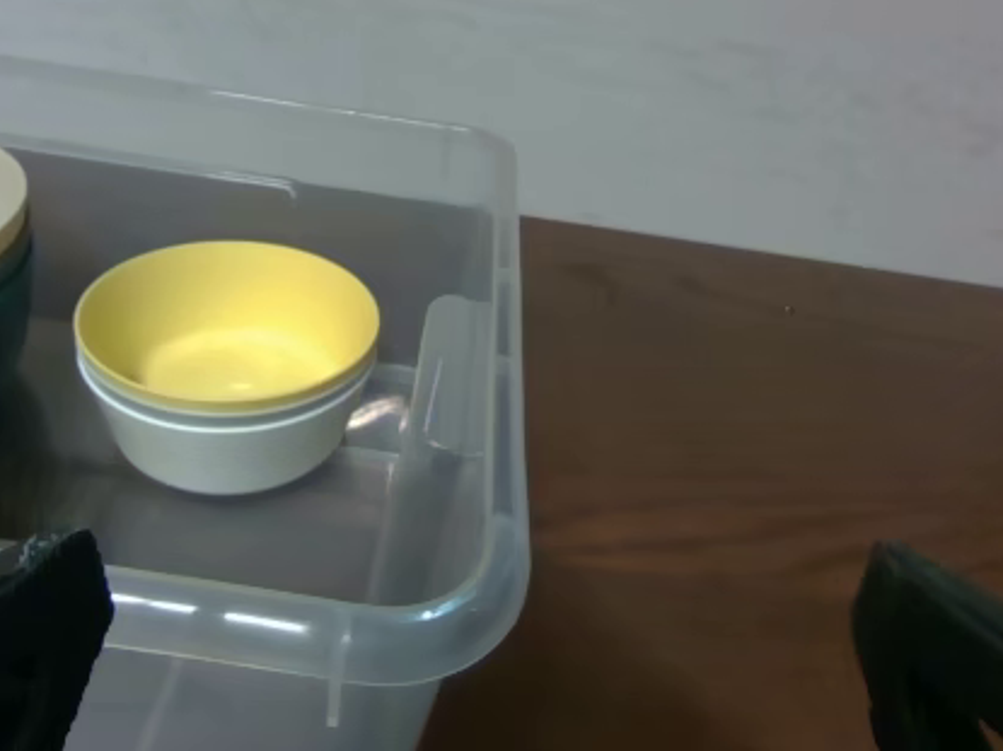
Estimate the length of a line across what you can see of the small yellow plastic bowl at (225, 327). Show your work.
Physical span ≈ 11.5 cm
Edge pixels: (76, 327), (378, 327)
Span in the image = 378 - 76 = 302 px
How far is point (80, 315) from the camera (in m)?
0.291
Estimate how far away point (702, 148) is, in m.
0.571
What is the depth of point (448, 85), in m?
0.556
